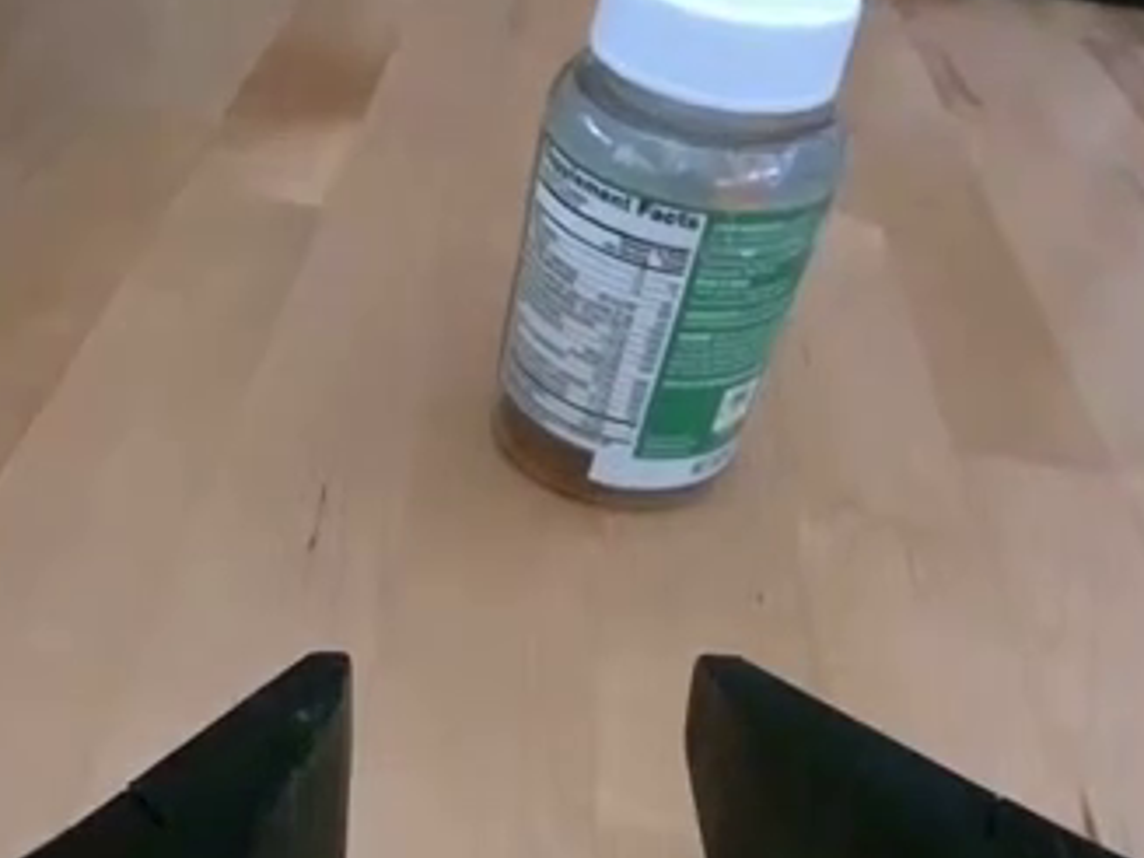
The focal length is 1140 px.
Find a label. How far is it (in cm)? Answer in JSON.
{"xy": [659, 281], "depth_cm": 22.8}
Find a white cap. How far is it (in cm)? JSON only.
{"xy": [729, 15], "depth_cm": 20.1}
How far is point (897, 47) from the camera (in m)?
0.53
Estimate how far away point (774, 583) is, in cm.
26.2
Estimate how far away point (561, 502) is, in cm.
27.4
